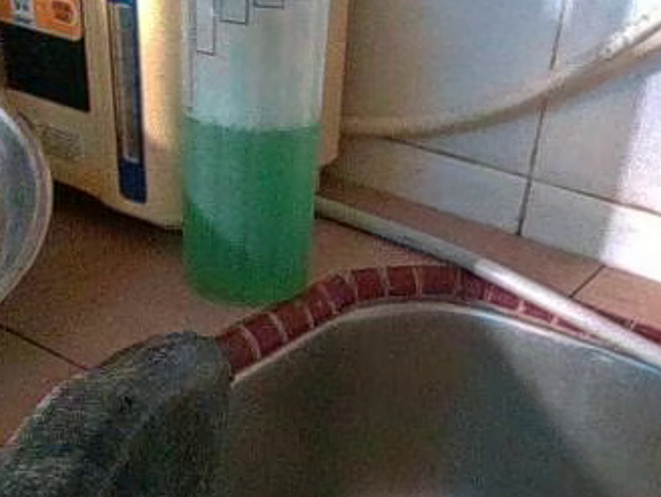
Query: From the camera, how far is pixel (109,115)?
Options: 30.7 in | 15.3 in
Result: 15.3 in
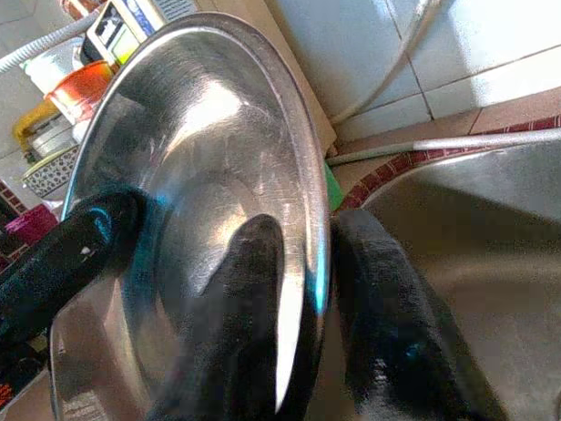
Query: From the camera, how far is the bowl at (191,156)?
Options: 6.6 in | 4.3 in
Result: 6.6 in
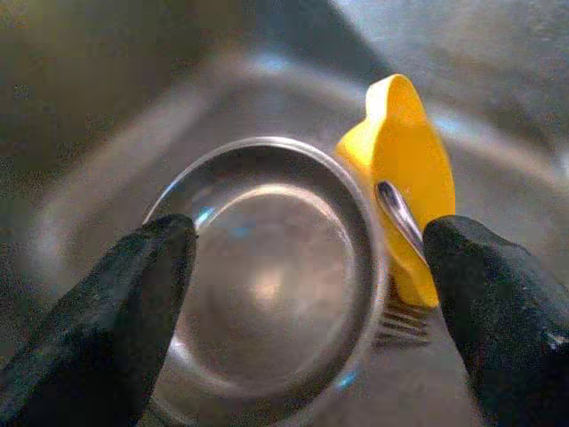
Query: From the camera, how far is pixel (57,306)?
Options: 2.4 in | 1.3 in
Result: 2.4 in
